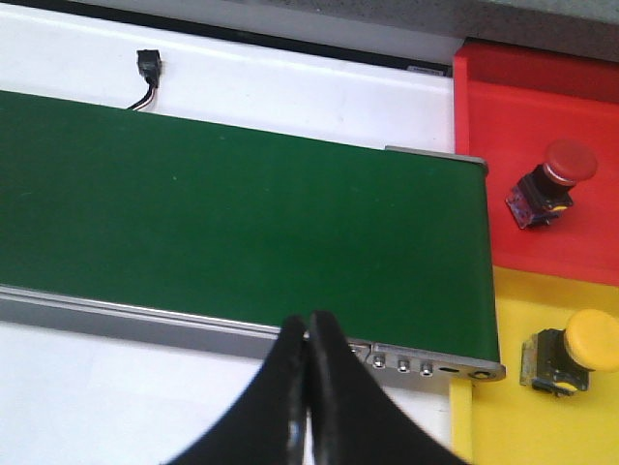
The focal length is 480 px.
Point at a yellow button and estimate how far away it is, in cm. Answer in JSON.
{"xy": [592, 331], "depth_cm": 28.7}
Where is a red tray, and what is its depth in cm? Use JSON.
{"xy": [523, 99], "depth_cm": 49.6}
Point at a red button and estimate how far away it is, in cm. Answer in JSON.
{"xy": [571, 159], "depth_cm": 35.7}
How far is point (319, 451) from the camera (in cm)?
7.2
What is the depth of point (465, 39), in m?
0.467
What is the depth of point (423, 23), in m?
0.453
